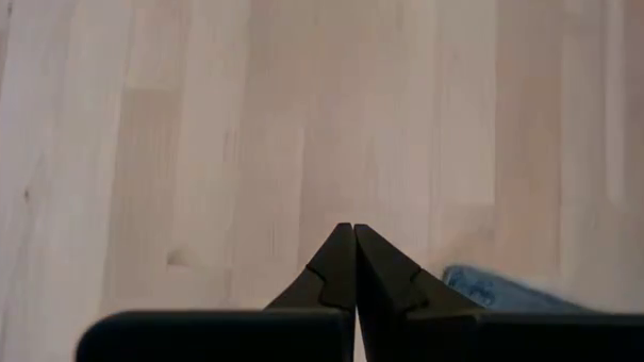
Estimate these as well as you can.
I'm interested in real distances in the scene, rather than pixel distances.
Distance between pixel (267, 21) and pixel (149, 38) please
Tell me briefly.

Roughly 0.092 m in a straight line.

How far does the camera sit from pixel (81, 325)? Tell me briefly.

Around 0.249 m.

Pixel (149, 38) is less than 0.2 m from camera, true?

no

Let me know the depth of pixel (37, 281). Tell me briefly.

It's about 0.252 m away.

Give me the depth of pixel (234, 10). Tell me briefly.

0.265 m or so.

